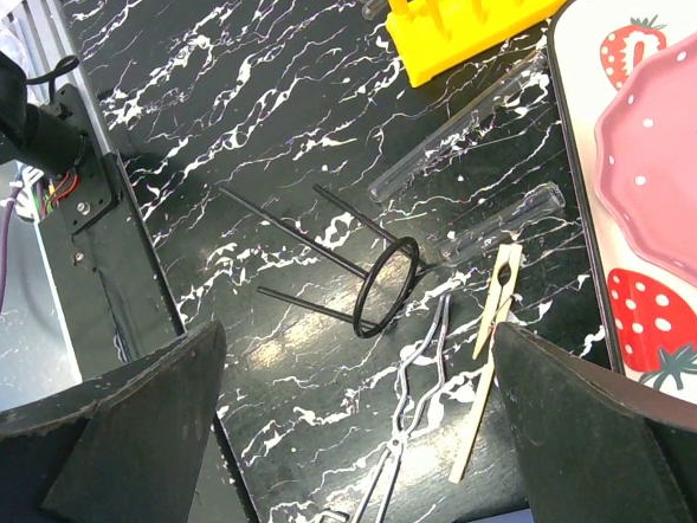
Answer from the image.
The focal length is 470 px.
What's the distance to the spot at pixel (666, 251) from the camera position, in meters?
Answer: 0.303 meters
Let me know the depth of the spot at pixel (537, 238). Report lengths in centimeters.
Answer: 34.9 centimeters
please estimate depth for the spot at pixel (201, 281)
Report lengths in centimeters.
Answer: 45.4 centimeters
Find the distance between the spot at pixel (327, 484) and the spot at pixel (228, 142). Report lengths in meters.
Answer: 0.339 meters
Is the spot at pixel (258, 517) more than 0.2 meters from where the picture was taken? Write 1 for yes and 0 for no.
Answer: 1
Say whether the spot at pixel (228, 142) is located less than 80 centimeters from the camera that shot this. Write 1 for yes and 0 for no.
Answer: 1
